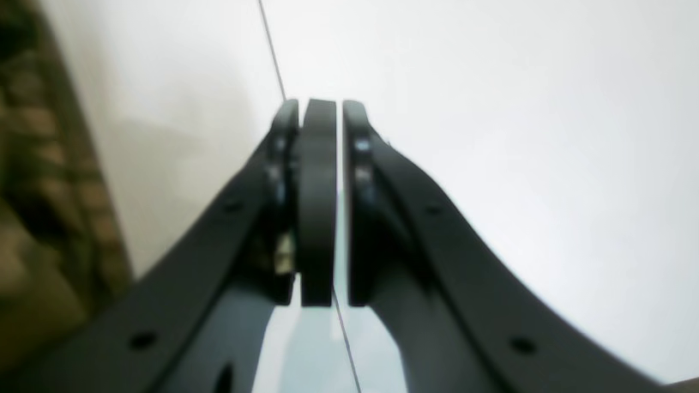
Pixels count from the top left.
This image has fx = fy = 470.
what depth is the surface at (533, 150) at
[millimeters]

around 196 millimeters

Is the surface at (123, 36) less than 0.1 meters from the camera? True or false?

false

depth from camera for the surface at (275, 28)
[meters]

around 0.186 meters

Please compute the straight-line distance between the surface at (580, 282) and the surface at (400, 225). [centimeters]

around 15.1 centimeters

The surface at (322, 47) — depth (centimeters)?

around 18.7 centimeters

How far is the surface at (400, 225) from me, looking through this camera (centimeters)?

around 8.2 centimeters

